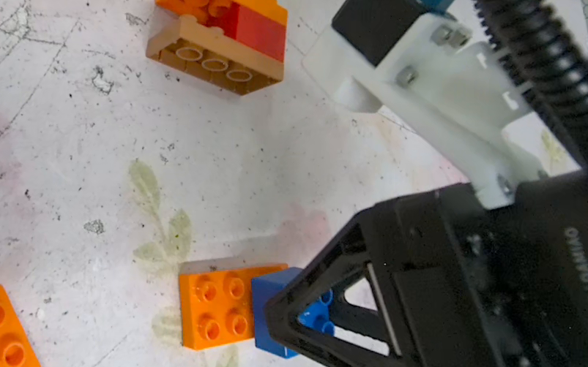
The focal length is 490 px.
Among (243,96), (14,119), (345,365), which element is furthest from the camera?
(243,96)

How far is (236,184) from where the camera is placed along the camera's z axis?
10.67 inches

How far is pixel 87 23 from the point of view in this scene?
21.4cm

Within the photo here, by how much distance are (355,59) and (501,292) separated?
0.290 ft

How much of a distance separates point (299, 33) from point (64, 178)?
179 millimetres

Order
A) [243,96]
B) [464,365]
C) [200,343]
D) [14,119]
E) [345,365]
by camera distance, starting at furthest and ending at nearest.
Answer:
[243,96]
[200,343]
[345,365]
[14,119]
[464,365]

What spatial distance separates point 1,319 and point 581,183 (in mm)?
191

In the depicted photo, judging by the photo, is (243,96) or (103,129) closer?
(103,129)

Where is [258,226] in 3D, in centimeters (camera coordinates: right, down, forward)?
(-2.2, 2.1, 28.0)

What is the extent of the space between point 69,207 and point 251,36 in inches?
4.65

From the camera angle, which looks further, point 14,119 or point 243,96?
point 243,96

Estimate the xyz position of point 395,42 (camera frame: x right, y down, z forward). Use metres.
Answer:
(0.034, -0.050, 0.201)

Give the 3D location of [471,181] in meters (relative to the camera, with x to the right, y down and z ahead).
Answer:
(0.053, -0.002, 0.188)

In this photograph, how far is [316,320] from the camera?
25.7 cm

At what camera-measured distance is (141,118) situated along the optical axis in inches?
9.12

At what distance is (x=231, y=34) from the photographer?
242 millimetres

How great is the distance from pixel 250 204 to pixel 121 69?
9.8cm

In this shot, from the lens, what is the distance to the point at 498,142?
0.658ft

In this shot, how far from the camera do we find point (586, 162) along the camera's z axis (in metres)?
0.151

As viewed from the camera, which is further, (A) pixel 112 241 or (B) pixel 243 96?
(B) pixel 243 96

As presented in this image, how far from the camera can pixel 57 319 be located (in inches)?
7.64

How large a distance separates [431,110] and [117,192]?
13.1cm

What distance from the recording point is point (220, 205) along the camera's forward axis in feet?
0.858
